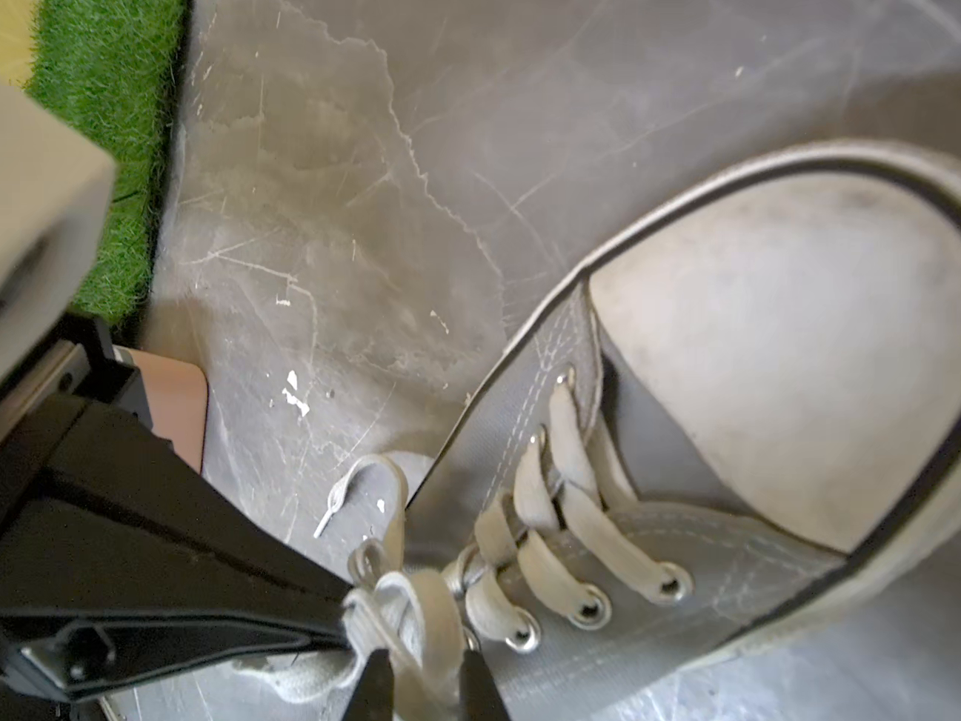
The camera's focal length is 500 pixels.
### Which way is the shoe at column 747, row 417, left or right of the gripper jaws?
right

### Vertical misalignment, gripper frame, to the shoe at column 747, row 417: how much and which way?
up by 4.3 centimeters

### What is the remaining forward travel for the fingers to reach the shoe at column 747, row 417?
about 1.8 centimeters

